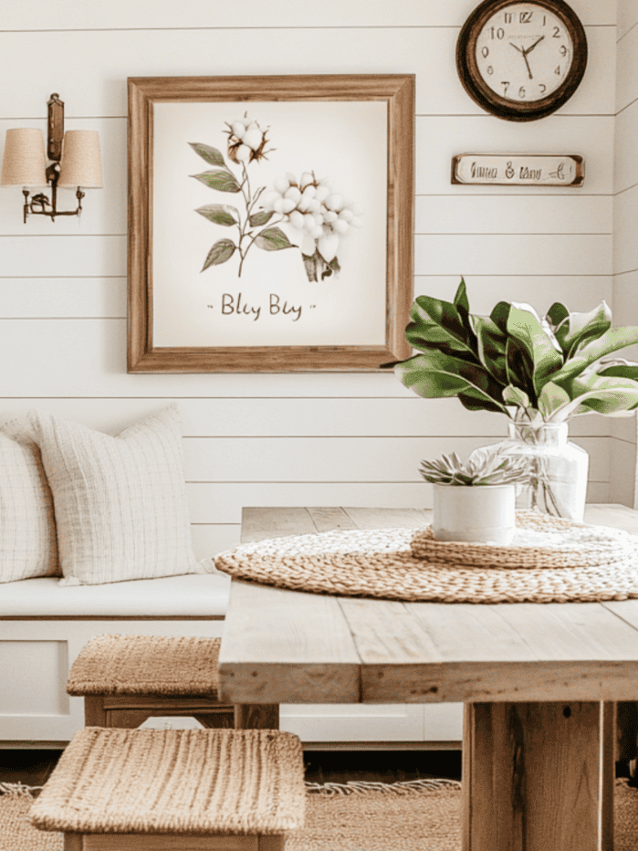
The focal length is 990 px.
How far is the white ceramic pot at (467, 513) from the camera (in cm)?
153.9
